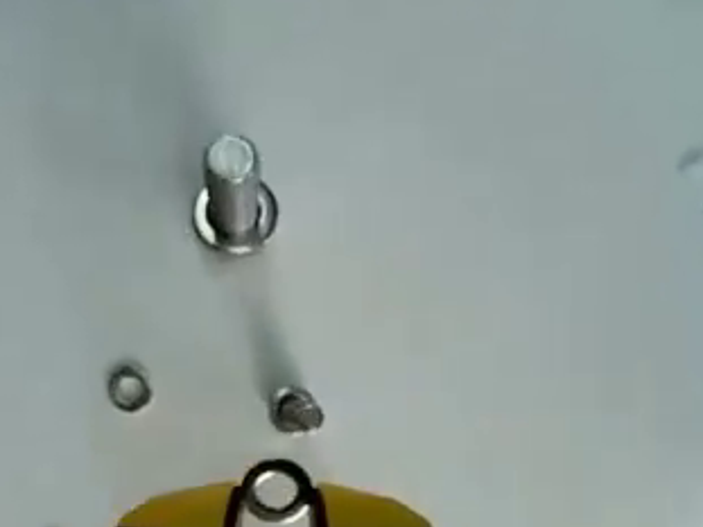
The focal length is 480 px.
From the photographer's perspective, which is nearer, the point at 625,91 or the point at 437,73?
the point at 437,73

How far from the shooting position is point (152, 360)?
0.188m

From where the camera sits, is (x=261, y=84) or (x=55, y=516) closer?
(x=55, y=516)

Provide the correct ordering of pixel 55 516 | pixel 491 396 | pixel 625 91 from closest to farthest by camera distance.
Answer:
1. pixel 55 516
2. pixel 491 396
3. pixel 625 91

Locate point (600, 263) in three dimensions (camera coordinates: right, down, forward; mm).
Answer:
(146, -1, 254)

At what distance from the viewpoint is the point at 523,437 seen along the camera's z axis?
0.708 feet

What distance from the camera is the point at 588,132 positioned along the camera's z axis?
0.922 feet

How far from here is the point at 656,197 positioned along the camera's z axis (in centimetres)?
28.2

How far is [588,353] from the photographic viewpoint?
0.776 feet

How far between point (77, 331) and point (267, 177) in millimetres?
113

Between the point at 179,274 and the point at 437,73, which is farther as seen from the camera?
the point at 437,73

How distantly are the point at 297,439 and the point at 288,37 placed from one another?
21.1cm

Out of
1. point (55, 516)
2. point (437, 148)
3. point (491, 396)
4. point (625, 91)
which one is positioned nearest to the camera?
point (55, 516)

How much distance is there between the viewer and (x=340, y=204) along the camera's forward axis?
0.743ft

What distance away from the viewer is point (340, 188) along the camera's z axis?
22.9cm

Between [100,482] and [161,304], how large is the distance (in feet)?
0.277

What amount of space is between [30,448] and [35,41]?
0.752ft

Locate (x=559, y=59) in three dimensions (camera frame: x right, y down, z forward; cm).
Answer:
(15.2, -14.0, 29.6)

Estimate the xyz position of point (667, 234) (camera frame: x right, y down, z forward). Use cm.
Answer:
(21.8, -2.1, 27.6)

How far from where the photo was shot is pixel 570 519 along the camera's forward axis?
0.690 feet

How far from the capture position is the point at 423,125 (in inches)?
9.86

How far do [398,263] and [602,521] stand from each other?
18.6cm

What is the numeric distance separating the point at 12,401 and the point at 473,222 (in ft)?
0.779
